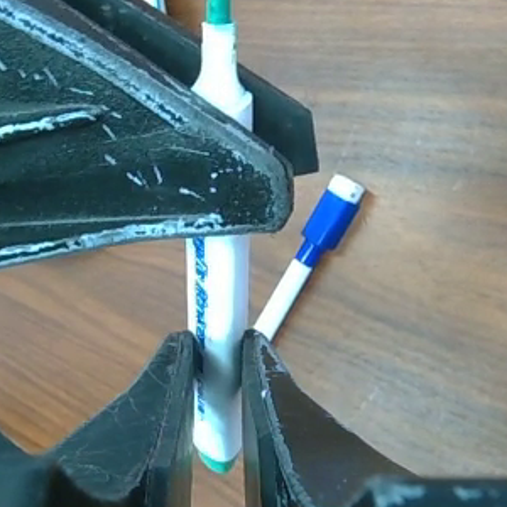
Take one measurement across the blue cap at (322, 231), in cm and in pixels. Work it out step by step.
Actual size ≈ 4.0 cm
Endpoints: (304, 263), (352, 181)
Size in the image = √((352 - 304)² + (263 - 181)²) = 95 px
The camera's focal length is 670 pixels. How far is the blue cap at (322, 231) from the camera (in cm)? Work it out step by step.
Depth = focal length · actual size / size in the image = 670 · 4.0 / 95 = 28.2 cm
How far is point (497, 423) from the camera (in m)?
0.239
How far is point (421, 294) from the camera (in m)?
0.262
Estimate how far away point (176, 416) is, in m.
0.100
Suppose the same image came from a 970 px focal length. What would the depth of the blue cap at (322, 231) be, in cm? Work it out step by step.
Depth = focal length · actual size / size in the image = 970 · 4.0 / 95 = 40.8 cm
